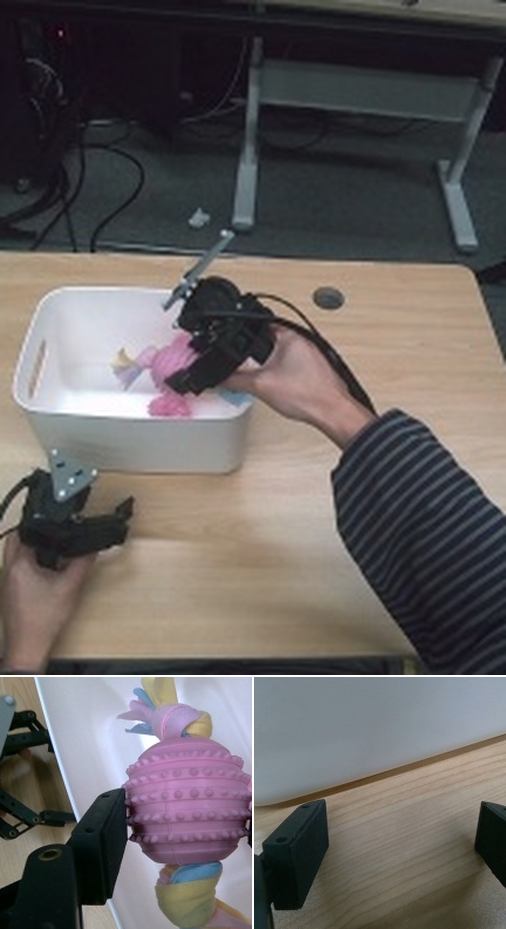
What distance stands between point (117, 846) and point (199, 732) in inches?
2.39

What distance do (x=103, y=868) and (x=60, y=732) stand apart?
0.352 feet

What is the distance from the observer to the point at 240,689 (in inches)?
9.79

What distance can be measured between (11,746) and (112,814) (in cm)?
19.7

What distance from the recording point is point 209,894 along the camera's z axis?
92 mm

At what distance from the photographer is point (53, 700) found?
17.0cm

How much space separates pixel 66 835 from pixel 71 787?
0.517 feet

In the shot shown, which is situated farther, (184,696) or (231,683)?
(184,696)

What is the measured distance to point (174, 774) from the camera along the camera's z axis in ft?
0.30

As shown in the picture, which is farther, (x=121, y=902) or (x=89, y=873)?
(x=121, y=902)

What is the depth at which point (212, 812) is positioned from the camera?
86 mm

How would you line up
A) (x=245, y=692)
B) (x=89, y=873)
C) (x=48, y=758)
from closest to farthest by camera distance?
(x=89, y=873) < (x=245, y=692) < (x=48, y=758)

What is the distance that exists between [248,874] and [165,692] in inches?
7.73

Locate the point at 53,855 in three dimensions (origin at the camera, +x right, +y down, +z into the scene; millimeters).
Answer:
(-20, 15, 75)

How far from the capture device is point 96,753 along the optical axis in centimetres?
25.7

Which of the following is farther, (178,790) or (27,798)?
(27,798)

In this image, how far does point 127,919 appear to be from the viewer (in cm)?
13.3

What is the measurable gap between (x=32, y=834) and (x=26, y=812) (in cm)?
5.5

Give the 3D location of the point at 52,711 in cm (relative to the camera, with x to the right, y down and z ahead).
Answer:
(-4.3, -5.5, 16.0)

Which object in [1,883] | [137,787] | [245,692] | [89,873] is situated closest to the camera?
[89,873]

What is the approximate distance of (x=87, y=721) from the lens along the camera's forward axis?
0.25 m

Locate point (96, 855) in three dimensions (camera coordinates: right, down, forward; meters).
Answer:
(-0.008, 0.015, 0.076)

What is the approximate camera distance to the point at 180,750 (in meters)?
0.09
